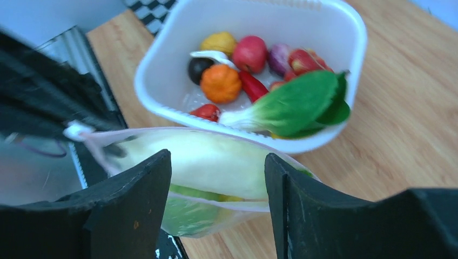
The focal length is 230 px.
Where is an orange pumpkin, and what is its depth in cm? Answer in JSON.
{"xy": [220, 81], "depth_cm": 44.8}
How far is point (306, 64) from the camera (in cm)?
38.2
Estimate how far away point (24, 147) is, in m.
0.560
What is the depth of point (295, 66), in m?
0.392
